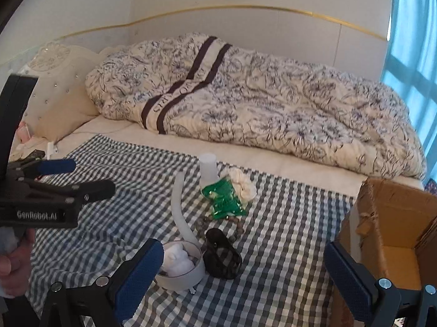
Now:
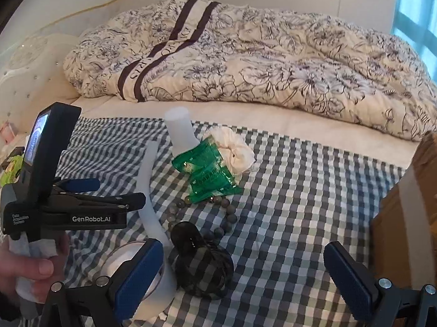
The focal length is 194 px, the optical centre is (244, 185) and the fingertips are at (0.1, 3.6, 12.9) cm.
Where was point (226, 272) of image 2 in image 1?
[237, 263]
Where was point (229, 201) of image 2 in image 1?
[239, 219]
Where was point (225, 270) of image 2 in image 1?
[236, 262]
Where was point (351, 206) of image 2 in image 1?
[322, 227]
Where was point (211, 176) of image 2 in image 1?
[228, 202]
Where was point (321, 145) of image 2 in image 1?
[304, 184]
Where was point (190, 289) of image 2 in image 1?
[213, 273]
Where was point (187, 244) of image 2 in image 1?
[211, 244]
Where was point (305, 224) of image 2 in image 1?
[289, 236]
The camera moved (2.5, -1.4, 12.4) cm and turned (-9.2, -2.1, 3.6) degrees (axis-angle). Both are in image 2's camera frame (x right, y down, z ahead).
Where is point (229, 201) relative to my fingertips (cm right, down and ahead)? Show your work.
Same point in image 1: (239, 219)
Lens distortion: small
Without the rotation = (239, 219) rotated by (9.2, 2.1, -3.6) degrees = (247, 188)
Disparity in x = 247 - 229 = 18 px
Pixels from centre = 247 - 244 = 3 px
Depth = (focal length · move right - pixels from centre · move ahead) / disparity = (194 · 2.5 - 3 · 12.4) / 18 = (485 - 37.2) / 18 = 447.8 / 18 = 24.9 cm
Right of the camera = (x - centre x) · depth / focal length = (229 - 244) · 24.9 / 194 = -1.9 cm
Down from the camera = (y - centre y) · depth / focal length = (201 - 185) · 24.9 / 194 = 2.1 cm
Offset = (right, down, depth) - fingertips = (-1.9, 2.1, 24.9) - (0.1, 3.6, 12.9) = (-2.0, -1.5, 12.0) cm
Between the fingers? no
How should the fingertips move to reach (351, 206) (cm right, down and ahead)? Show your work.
Same point in image 1: (322, 227)
Lens distortion: too large to triangulate
Estimated depth ≈ 23.2 cm
Right of the camera ≈ 14.5 cm
Down from the camera ≈ 2.8 cm
Offset = (right, down, depth) - fingertips = (14.5, 2.8, 23.2) - (0.1, 3.6, 12.9) = (14.4, -0.8, 10.3) cm
Between the fingers? no
